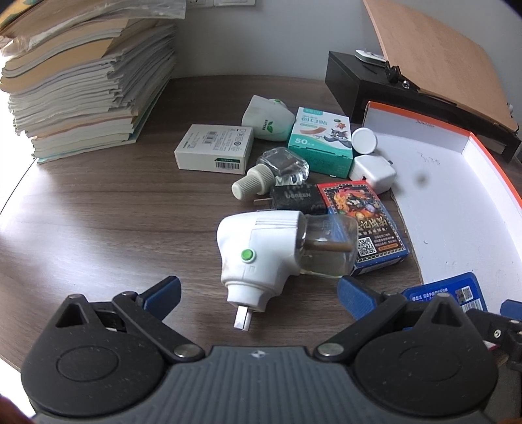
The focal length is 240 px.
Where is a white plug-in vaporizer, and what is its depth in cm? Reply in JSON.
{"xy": [258, 251], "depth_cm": 14.4}
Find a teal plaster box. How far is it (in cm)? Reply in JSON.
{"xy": [321, 142], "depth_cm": 24.3}
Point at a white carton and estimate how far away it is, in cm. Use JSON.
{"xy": [215, 152], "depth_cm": 23.5}
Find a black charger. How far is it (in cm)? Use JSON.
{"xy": [299, 197], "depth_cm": 20.5}
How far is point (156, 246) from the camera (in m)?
0.194
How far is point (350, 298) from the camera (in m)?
0.118
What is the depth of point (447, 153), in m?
0.311
